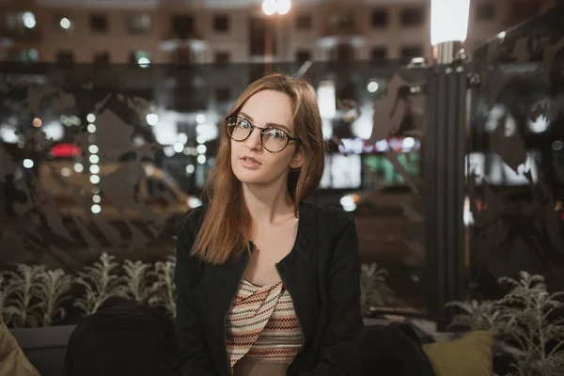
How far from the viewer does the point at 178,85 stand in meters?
3.15

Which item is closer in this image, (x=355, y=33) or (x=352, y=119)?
(x=352, y=119)

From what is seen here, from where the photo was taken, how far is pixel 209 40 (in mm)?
24500

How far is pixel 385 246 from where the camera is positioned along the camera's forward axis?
6965 mm

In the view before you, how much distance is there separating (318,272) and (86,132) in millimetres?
2013

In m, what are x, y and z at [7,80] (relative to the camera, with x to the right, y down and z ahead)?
(-1.64, -0.64, 2.85)

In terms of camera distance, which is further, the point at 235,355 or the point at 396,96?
the point at 396,96

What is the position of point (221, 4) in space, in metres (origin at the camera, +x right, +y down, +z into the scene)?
(-3.08, -9.32, 24.16)

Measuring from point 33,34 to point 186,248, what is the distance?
24846 millimetres

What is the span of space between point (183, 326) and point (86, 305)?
60.4 inches

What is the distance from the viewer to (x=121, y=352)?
1.98 meters

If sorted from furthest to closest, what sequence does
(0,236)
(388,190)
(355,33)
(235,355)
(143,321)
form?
(355,33) > (388,190) > (0,236) > (143,321) > (235,355)

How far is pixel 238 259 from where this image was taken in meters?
1.59

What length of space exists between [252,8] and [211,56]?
3202 mm

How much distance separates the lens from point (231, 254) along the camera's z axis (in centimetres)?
161

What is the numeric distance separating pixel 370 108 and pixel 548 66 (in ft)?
3.29

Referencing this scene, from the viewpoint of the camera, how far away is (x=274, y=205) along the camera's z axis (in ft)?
5.56

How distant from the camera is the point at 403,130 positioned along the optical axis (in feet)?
9.75

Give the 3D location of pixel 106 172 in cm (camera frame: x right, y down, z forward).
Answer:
(-109, -10, 297)

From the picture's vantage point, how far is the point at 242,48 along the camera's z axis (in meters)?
23.9

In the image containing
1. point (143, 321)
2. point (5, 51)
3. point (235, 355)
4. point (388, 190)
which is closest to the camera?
point (235, 355)

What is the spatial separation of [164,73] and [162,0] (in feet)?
79.1

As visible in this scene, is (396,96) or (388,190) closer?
(396,96)
